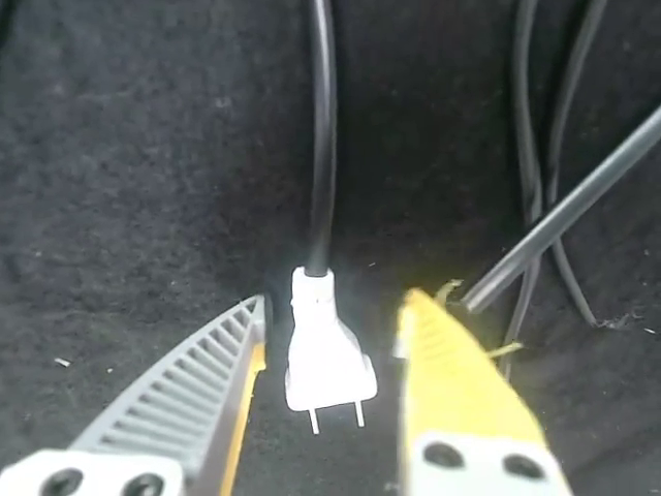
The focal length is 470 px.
From the camera, how far is the white two-prong plug at (327, 363)?
11.7 cm
From the camera, how far is the surface at (132, 414)?
8.4 cm
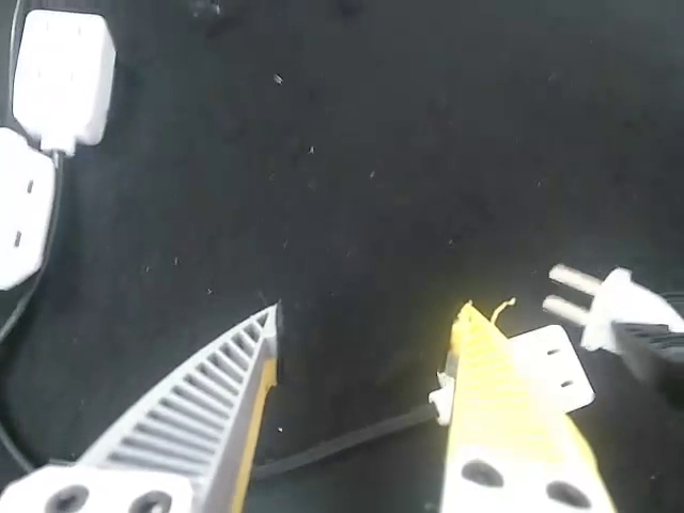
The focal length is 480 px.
From the camera, how far is the held plug at (609, 310)?
13.9 cm
From the camera, how far is the surface at (235, 131)?
22.0 cm
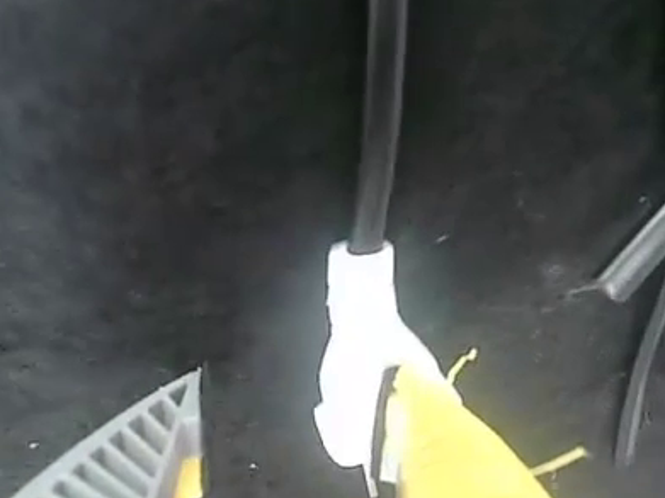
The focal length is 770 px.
From the camera, how far is the small white two-prong plug at (361, 318)?
12.0 cm
From the camera, how far is the surface at (56, 366)?
11.4 cm
